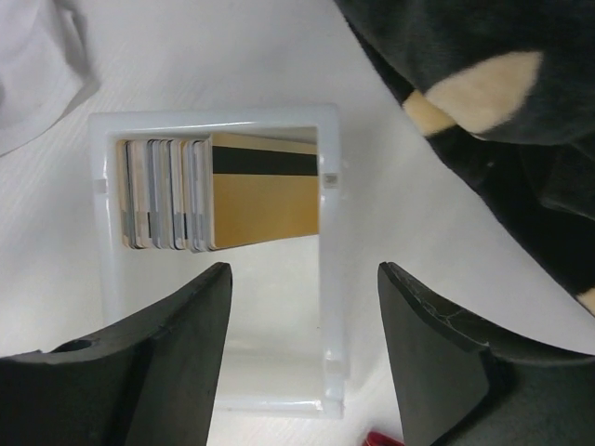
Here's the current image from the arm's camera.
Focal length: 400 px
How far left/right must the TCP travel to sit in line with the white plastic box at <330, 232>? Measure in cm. Roughly 1.2 cm right.
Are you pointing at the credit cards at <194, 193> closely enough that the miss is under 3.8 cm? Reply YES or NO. NO
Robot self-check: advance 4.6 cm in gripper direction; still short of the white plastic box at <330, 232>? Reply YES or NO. NO
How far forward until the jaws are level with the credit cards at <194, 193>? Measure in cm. 5.1 cm more.
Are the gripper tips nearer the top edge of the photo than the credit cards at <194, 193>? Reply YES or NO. NO.
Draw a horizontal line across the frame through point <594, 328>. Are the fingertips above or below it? In the frame, the fingertips are above point <594, 328>.
